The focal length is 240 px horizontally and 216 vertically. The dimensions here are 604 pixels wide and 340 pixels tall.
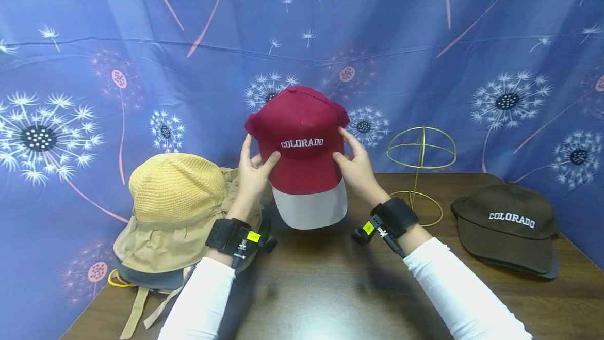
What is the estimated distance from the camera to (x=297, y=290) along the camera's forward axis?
0.480 metres

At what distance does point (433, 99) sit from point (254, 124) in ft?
1.681

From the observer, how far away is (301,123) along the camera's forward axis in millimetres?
409

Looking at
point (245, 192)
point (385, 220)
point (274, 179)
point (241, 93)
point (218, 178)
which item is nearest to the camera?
point (385, 220)

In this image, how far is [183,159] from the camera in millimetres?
485

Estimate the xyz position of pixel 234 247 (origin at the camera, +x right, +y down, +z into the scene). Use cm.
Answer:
(-10.8, 13.6, 38.7)

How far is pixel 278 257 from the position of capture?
554 mm

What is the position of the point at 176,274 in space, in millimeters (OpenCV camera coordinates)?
(-240, 220, 467)

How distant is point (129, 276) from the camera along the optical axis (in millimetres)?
488

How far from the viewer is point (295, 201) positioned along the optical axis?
0.560 meters

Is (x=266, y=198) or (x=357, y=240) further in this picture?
(x=266, y=198)

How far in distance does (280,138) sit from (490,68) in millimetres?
598

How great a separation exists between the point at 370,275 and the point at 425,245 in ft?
0.649

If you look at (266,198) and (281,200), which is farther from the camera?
(266,198)

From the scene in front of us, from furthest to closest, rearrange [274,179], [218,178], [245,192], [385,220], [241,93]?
[241,93] → [218,178] → [274,179] → [245,192] → [385,220]

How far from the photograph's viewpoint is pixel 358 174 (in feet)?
1.369

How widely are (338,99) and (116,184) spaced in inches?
23.76

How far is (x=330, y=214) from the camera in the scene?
547mm

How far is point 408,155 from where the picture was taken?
77.4 centimetres

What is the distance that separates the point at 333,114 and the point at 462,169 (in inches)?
24.15

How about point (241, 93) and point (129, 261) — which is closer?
point (129, 261)

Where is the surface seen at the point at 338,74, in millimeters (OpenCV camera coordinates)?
(94, -272, 606)

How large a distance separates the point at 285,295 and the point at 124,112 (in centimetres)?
55.4
